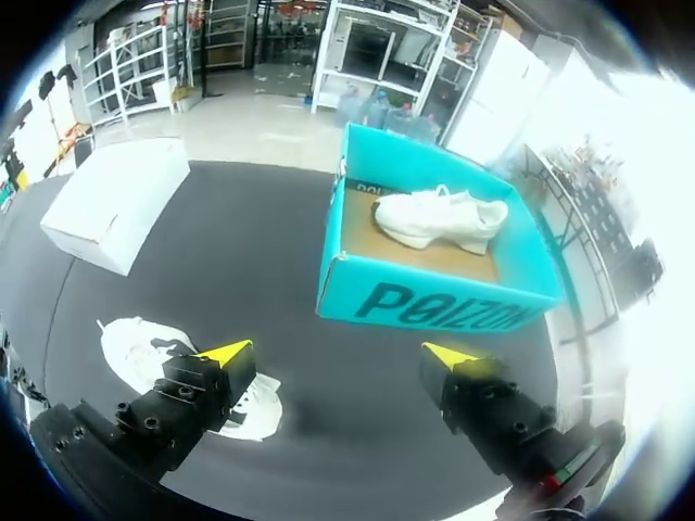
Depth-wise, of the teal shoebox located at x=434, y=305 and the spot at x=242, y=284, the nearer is the teal shoebox located at x=434, y=305.
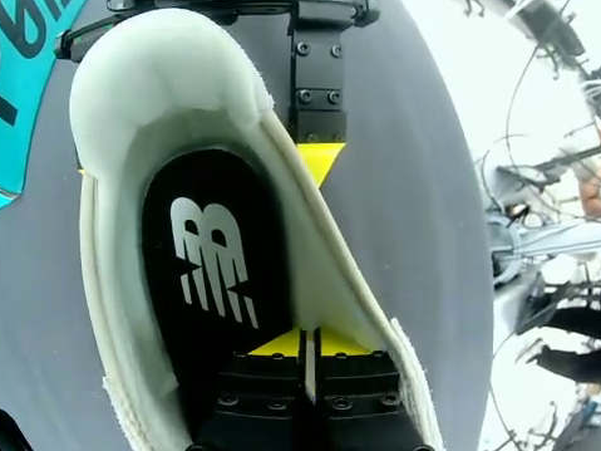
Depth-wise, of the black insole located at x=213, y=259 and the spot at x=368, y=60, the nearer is the black insole located at x=213, y=259.
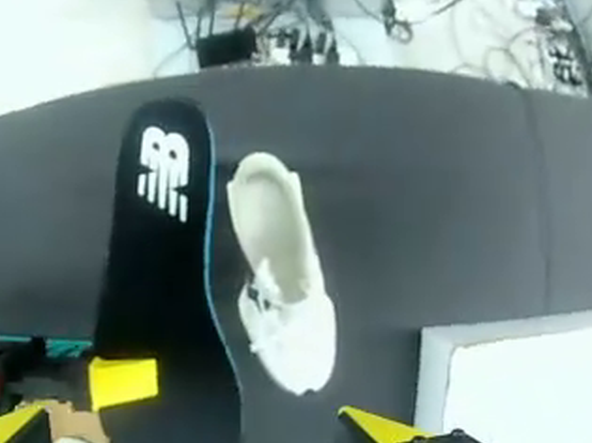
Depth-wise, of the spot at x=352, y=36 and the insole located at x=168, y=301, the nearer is the insole located at x=168, y=301.
